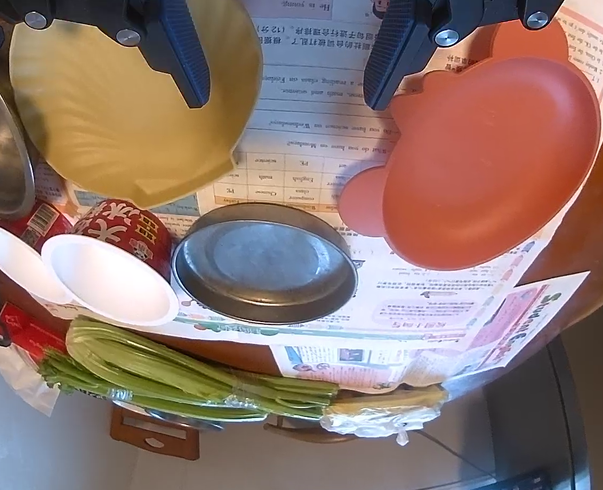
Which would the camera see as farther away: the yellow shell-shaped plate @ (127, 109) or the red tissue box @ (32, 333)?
red tissue box
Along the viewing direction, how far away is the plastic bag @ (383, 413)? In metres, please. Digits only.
0.482
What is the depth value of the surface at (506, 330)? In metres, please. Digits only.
0.363
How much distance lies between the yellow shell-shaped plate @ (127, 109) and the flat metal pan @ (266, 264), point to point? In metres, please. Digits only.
0.155
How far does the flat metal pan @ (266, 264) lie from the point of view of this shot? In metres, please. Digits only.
0.261
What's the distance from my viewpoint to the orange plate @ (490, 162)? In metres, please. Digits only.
0.172
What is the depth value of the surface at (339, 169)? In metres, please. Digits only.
0.191
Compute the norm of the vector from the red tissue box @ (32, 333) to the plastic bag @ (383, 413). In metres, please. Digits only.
0.610
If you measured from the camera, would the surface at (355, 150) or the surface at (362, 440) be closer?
surface at (355, 150)
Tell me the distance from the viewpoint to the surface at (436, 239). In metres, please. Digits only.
0.205
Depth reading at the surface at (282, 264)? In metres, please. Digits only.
0.260
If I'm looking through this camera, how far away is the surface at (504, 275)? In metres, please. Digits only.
0.265
